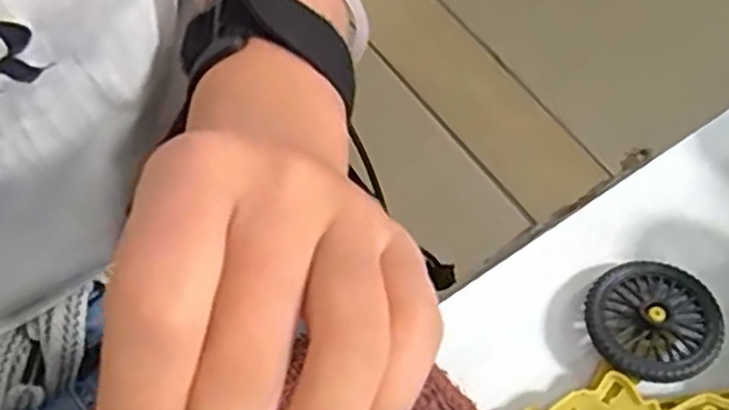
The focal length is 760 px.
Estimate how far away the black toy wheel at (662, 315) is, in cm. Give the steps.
Opposite edges: (584, 322), (724, 322)
Actual span ≈ 4.1 cm
Span in pixels = 724 − 584 = 140 px
Distance = focal length × actual span / span in pixels = 760 × 4.1 / 140 = 22.3 cm
